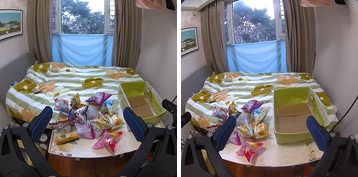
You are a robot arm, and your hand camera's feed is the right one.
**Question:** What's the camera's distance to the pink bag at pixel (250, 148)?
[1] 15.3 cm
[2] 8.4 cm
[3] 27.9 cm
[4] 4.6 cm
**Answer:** 3

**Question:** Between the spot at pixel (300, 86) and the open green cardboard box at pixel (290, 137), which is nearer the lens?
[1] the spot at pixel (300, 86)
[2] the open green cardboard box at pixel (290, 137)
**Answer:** 2

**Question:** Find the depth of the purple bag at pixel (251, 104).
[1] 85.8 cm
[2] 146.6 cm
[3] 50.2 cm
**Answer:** 3

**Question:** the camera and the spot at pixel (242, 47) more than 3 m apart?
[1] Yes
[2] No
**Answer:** 2

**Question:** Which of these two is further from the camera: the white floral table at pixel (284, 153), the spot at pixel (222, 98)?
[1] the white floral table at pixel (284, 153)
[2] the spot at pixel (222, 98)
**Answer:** 2

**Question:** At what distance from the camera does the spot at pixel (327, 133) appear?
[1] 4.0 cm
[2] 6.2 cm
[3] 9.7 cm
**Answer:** 2

